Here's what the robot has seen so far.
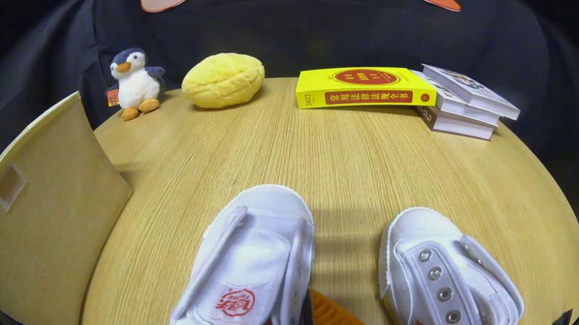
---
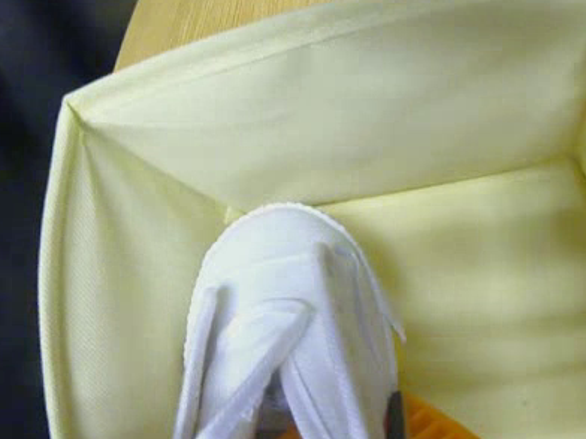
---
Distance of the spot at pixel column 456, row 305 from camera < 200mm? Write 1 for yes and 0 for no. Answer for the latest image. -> 0
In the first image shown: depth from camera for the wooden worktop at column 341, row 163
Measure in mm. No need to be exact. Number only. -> 287
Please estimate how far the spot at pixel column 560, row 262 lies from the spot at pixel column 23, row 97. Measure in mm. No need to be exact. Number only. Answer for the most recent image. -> 827
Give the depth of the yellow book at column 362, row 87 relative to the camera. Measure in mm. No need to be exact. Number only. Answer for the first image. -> 375
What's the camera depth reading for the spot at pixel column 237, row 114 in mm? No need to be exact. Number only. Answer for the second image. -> 195
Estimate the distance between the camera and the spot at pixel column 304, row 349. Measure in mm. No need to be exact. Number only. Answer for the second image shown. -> 126
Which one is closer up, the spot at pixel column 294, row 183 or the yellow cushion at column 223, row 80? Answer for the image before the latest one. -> spot at pixel column 294, row 183
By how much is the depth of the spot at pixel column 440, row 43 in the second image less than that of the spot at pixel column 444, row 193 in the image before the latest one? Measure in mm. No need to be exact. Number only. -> 81
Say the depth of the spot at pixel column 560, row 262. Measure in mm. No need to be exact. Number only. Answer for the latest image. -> 231
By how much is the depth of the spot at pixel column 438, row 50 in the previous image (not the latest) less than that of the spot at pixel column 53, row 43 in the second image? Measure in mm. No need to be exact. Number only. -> 189
